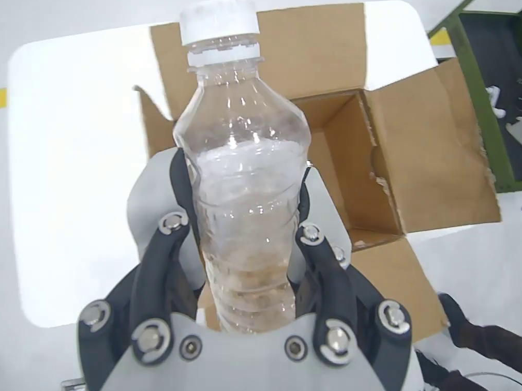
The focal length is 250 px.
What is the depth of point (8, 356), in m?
0.890
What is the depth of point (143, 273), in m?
0.077
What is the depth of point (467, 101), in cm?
31.7
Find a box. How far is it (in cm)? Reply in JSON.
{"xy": [398, 156], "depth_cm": 36.8}
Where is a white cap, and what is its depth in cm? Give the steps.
Pixel: (228, 16)
Edge pixels: (180, 25), (255, 12)
Size in the image = sqrt((255 - 180)^2 + (25 - 12)^2) = 76 px
True size ≈ 3.2 cm
Depth = focal length * true size / size in the image = 250 * 3.2 / 76 = 10.5 cm
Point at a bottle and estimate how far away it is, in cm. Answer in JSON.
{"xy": [244, 139], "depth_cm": 10.7}
